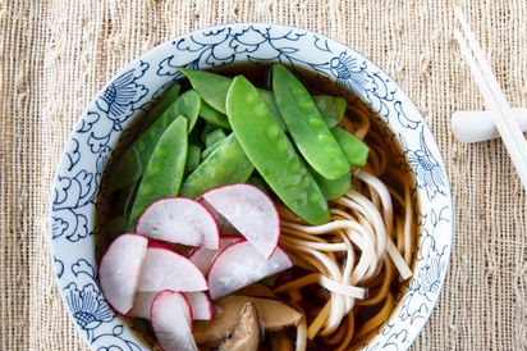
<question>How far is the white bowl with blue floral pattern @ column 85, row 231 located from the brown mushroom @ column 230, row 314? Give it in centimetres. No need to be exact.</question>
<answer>8 centimetres</answer>
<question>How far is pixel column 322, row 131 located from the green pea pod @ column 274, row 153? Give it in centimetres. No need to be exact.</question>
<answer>3 centimetres</answer>
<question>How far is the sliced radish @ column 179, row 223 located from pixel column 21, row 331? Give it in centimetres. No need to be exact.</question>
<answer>13 centimetres</answer>
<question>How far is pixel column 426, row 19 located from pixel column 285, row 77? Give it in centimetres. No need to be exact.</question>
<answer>11 centimetres</answer>
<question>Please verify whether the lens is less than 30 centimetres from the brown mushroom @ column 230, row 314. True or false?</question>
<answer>False</answer>
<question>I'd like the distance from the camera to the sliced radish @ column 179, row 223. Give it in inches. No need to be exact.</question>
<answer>19 inches</answer>
